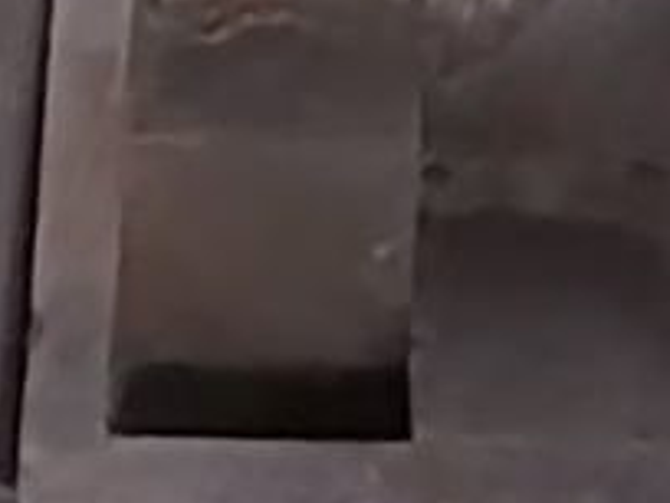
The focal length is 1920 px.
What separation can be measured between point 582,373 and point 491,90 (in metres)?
0.092

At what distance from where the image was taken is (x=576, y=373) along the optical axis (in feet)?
1.626

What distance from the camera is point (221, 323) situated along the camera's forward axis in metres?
0.529

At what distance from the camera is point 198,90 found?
517 mm

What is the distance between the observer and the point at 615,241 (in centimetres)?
51.9

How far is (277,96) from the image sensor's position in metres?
0.509

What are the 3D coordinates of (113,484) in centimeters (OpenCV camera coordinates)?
(-5.5, 5.8, 48.6)

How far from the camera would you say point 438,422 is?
1.599 feet

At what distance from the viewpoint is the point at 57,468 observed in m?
0.484

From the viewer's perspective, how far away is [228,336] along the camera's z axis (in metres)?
0.530

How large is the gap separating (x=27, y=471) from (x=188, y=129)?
0.098 meters

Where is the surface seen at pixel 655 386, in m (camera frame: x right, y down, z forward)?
(0.082, 0.034, 0.493)

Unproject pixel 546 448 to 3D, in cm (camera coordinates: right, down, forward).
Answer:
(5.3, 4.9, 48.4)

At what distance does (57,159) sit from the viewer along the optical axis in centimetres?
49.8

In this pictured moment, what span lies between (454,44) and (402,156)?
0.054 m
